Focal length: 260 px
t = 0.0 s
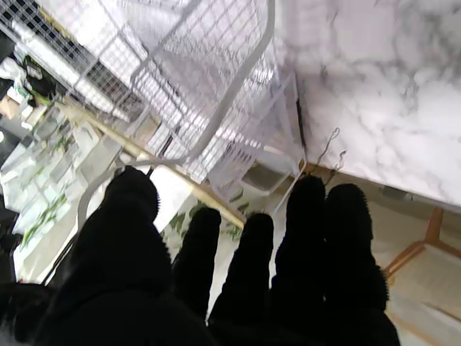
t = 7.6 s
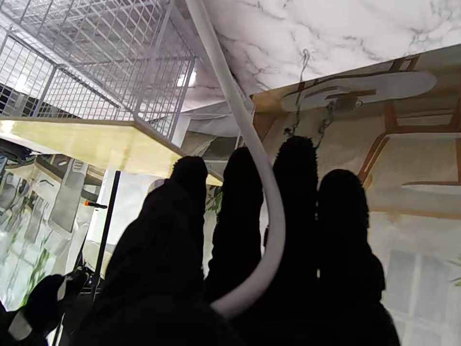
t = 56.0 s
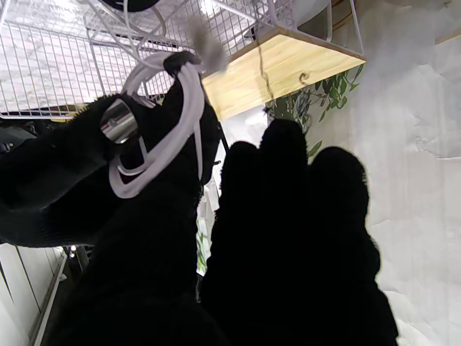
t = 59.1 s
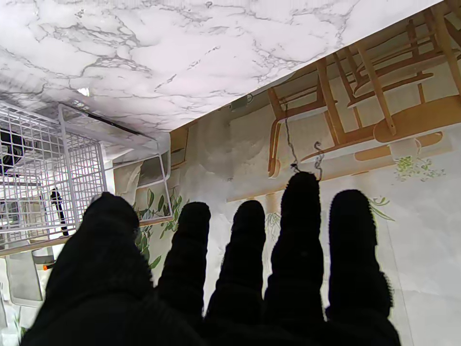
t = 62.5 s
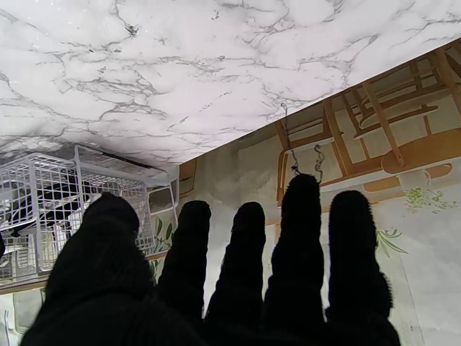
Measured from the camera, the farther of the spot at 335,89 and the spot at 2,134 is the spot at 335,89.
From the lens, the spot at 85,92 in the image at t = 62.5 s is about 26.3 cm away.
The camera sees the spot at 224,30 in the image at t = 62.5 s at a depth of 22.3 cm.
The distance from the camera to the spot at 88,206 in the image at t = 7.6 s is 140.2 cm.
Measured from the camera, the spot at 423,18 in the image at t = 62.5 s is 26.3 cm away.
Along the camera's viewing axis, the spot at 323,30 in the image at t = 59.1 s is 31.8 cm out.
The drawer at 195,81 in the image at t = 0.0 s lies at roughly 52.7 cm from the camera.
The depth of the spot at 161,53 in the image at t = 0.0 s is 50.4 cm.
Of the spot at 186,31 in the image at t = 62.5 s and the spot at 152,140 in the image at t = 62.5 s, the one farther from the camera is the spot at 152,140 in the image at t = 62.5 s.
